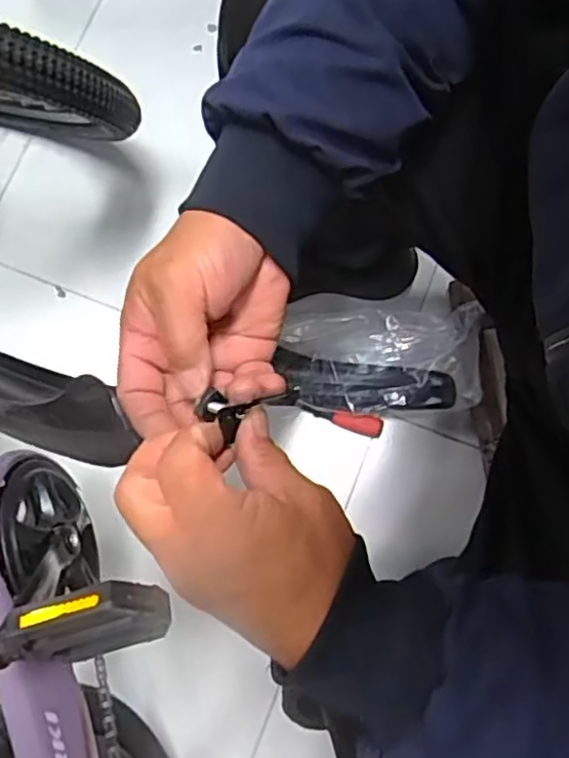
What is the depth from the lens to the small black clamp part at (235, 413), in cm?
35.8
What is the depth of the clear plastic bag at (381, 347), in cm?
89.4
